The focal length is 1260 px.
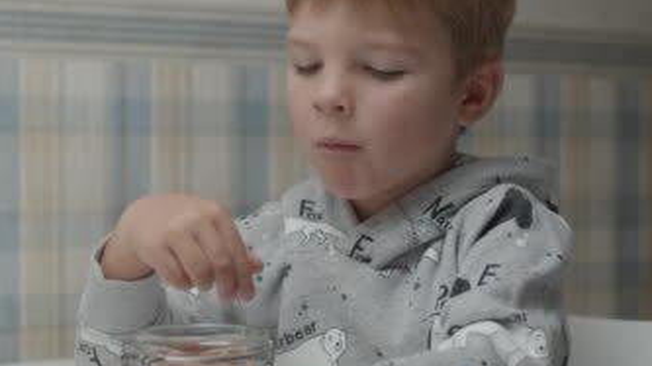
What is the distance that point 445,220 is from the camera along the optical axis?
0.99m

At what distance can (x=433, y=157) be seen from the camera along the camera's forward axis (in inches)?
40.6

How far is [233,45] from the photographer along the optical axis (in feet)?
5.32

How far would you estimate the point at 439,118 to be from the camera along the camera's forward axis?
3.34 feet

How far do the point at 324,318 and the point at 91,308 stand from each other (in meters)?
0.18

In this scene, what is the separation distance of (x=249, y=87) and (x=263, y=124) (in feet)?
0.17

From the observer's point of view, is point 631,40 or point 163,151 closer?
point 163,151

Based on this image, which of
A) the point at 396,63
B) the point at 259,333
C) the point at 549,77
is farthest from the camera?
the point at 549,77

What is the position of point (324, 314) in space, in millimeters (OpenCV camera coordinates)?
(-2, 106, 1013)

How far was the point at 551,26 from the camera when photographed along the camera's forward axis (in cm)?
192

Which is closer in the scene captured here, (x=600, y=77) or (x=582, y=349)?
(x=582, y=349)

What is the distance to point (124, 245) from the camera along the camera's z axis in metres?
0.95

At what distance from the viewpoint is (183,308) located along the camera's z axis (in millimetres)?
1091

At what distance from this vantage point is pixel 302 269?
3.40ft

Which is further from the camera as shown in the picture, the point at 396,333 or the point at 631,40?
the point at 631,40

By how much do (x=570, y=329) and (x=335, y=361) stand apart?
0.83 ft

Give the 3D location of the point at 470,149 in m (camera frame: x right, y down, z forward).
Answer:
(0.21, -0.05, 1.82)

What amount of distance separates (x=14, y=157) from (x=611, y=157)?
3.18 ft

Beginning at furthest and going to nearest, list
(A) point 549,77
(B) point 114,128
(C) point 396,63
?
(A) point 549,77, (B) point 114,128, (C) point 396,63

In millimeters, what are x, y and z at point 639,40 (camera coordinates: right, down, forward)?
(507, -231, 2025)

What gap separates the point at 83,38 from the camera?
1516 mm

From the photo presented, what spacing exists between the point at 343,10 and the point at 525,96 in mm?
951

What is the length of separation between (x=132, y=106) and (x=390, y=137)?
0.63 m
